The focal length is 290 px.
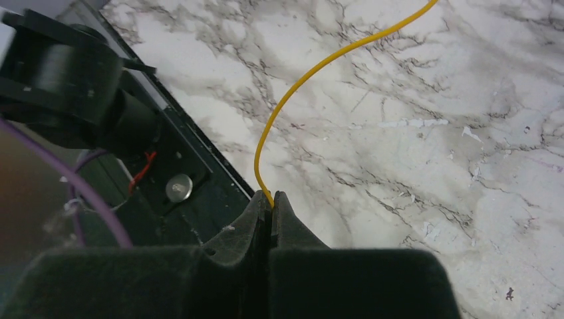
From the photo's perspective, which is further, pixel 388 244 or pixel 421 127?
pixel 421 127

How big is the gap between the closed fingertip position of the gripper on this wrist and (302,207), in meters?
0.123

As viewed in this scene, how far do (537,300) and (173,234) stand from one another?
0.305m

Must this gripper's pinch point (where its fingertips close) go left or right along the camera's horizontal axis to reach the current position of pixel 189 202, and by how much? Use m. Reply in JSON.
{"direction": "left", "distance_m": 0.091}

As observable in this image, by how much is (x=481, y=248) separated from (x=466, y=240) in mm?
11

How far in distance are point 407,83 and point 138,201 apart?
0.302 meters

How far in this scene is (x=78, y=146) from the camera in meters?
0.251

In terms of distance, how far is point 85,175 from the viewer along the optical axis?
0.340 metres

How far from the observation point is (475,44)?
0.272 metres

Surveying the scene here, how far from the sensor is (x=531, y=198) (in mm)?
225

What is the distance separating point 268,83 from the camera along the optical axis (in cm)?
31.7

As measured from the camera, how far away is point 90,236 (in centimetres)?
31.1

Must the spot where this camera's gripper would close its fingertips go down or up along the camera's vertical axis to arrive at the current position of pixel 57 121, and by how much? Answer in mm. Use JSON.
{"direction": "up", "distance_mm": 48}

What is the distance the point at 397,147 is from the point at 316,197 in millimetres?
87

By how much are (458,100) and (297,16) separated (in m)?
0.196

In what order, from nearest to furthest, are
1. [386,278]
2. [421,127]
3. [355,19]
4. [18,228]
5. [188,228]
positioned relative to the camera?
[386,278] < [421,127] < [188,228] < [355,19] < [18,228]

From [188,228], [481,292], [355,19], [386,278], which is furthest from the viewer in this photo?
[355,19]

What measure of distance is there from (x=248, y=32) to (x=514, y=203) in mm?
317

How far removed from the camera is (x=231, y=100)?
1.057ft

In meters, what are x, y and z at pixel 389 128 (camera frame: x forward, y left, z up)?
(0.269, -0.099, 0.031)

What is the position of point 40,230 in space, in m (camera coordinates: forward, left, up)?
(0.332, 0.284, -0.080)

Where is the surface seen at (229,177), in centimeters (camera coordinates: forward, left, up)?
(29.5, 5.5, -1.6)

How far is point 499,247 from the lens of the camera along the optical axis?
0.725 ft

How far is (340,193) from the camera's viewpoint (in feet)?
0.863

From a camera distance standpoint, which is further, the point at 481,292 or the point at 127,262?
the point at 481,292

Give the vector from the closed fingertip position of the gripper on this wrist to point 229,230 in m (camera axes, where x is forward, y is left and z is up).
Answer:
(-0.056, 0.012, -0.003)

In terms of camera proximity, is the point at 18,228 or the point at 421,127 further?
the point at 18,228
